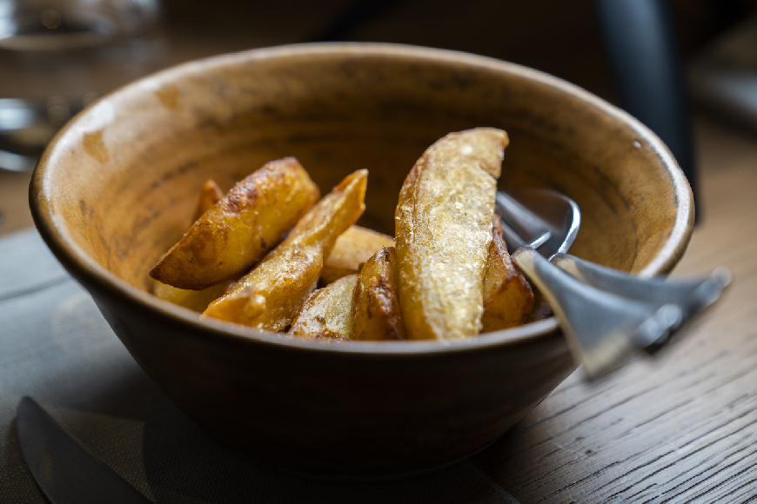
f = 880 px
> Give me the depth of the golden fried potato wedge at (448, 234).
20.7 cm
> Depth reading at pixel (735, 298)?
28.6 cm
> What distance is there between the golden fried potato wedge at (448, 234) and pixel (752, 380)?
10.8 cm
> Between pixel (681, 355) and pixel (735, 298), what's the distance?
3.8 cm
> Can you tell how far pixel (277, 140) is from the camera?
28.4 cm
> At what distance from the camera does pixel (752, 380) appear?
25.1 cm
